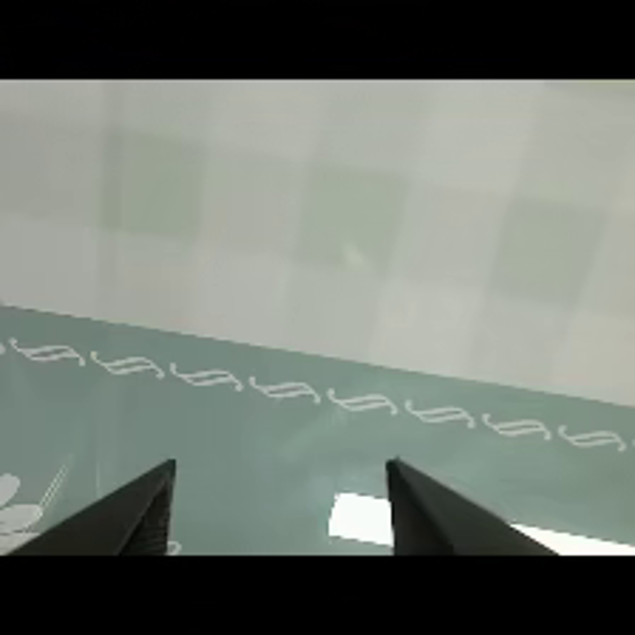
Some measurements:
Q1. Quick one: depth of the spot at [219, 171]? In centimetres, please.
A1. 24.9 cm.

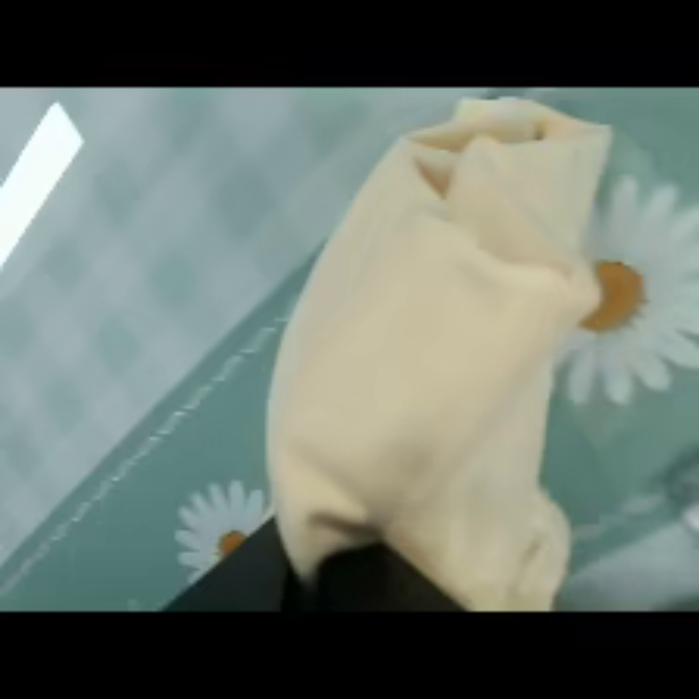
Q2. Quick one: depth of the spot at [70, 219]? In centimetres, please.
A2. 55.5 cm.

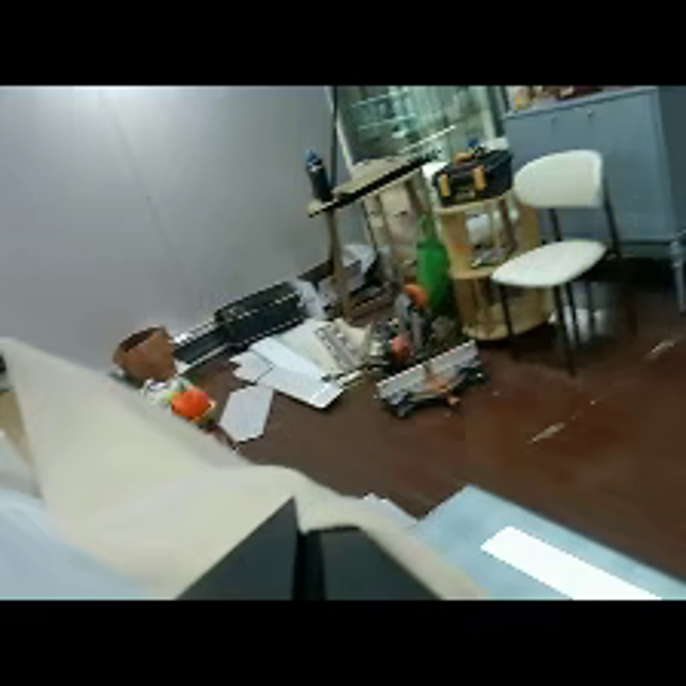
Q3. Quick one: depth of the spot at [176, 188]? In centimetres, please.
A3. 356.1 cm.

